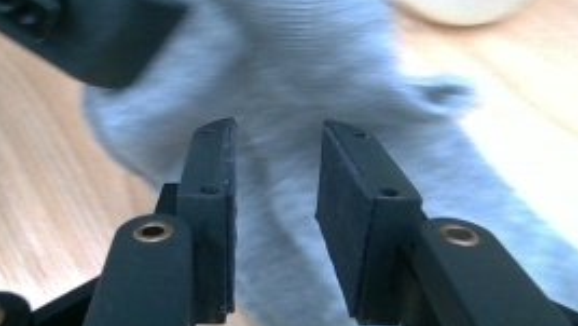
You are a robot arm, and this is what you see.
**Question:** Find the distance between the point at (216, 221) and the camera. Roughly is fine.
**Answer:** 0.07 meters

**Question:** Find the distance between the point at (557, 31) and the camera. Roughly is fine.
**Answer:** 0.17 meters

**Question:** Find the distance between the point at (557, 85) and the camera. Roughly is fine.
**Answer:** 0.16 meters

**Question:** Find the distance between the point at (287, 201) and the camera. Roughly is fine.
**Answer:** 0.11 meters

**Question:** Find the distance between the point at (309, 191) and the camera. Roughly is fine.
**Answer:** 0.11 meters

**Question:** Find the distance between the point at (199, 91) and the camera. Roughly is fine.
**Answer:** 0.09 meters

